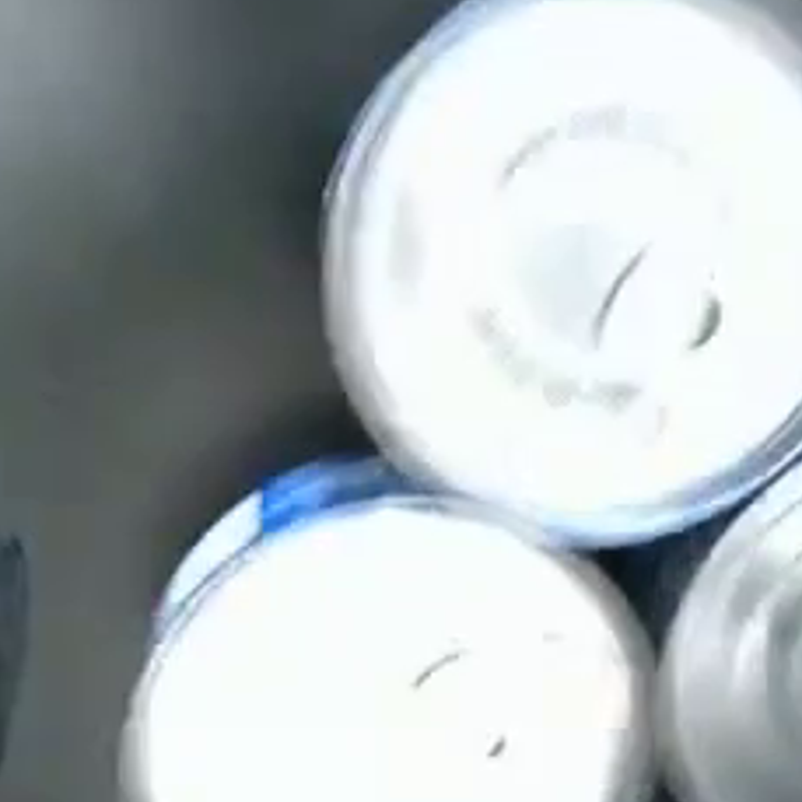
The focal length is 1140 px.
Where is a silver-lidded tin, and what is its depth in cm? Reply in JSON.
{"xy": [621, 201], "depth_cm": 16.9}
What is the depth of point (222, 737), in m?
0.189
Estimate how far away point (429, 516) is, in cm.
18.2
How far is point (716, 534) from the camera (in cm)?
19.4
